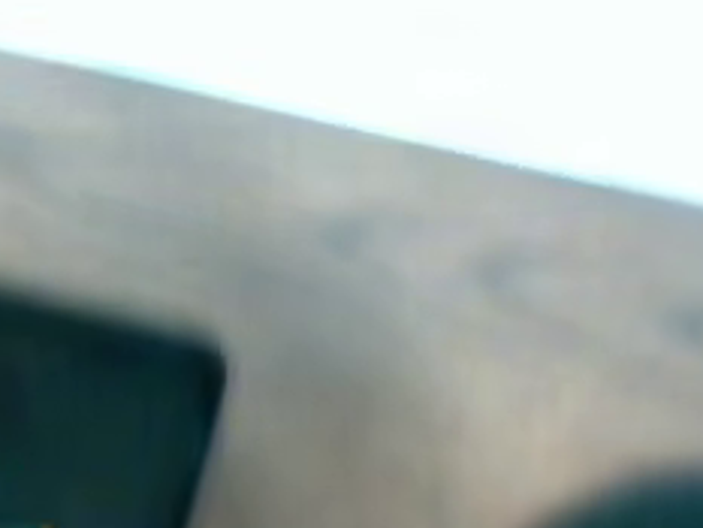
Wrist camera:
**Question:** At what distance from the camera does pixel (x=19, y=445) appear? (in centimeters) Tell me briefly.
**Answer:** Somewhere near 43.8cm.

**Question:** For this image, determine the depth of pixel (x=25, y=484). (in centimeters) Tell me briefly.
**Answer:** Maybe 42.8cm.

**Question:** Range to pixel (x=239, y=294)? (in centimeters) Answer in a sentence.
**Answer:** That's 51.3cm.

